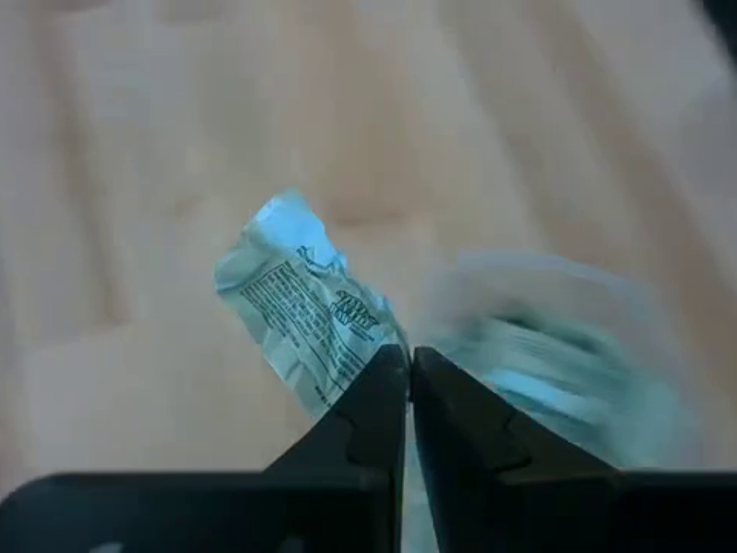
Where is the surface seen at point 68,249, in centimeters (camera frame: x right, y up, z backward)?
(-12.3, 1.1, -20.1)

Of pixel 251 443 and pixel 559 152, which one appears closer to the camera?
pixel 251 443

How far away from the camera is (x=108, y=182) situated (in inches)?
8.30

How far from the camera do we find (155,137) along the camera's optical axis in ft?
0.718

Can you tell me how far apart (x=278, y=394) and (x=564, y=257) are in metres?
0.137

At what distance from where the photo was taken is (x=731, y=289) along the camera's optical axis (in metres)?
0.225

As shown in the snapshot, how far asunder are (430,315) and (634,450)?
0.295 feet

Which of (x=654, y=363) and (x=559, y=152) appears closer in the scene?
(x=654, y=363)

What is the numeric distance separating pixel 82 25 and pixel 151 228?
0.110 m

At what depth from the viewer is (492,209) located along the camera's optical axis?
0.225 m

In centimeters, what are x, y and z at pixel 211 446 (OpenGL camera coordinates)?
(-5.9, -6.4, -18.5)

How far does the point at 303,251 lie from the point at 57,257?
0.462 feet

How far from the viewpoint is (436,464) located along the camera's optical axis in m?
0.083

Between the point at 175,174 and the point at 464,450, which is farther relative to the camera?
the point at 175,174

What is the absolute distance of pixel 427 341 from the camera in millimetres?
205

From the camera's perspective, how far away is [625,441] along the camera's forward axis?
0.142 meters

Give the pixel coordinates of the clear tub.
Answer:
(553, 361)

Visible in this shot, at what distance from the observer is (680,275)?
0.225 metres
